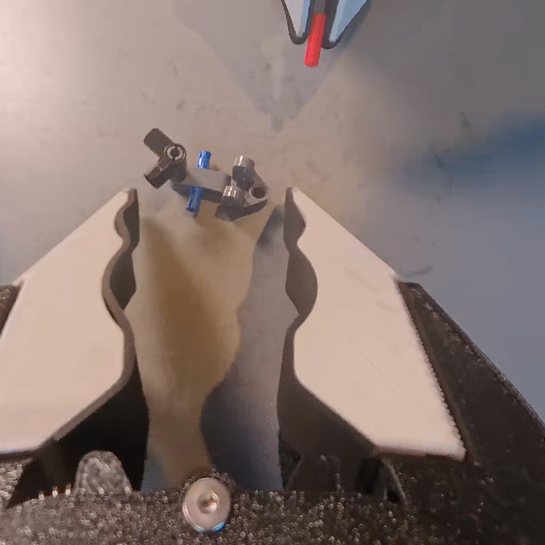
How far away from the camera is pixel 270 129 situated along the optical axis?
16.7 centimetres

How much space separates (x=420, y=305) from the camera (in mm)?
94

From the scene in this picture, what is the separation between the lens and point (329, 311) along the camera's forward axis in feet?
0.295

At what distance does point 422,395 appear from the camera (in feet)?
0.249

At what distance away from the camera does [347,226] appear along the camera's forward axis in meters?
0.165

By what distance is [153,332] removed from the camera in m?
0.145

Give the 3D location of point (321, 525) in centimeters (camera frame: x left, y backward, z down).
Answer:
(-0.5, -5.4, 3.0)

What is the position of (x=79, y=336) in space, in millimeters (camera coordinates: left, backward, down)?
(37, -77, 12)

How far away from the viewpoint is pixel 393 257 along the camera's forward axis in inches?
6.50

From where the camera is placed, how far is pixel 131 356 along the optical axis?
75 mm

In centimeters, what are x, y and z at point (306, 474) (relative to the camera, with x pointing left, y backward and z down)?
(-0.4, -6.2, 2.7)

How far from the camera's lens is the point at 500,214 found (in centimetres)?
17.5
